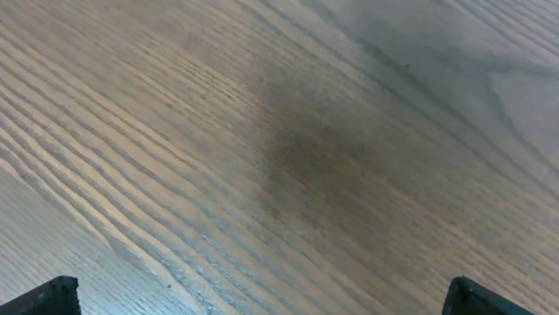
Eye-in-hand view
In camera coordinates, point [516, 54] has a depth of 12 in.
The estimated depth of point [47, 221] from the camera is 10 in.
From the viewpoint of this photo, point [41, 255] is 9 in away.
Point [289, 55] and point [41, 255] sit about 9 in from each other.
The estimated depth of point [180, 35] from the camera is 11 in.
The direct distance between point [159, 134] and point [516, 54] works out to 11 in.
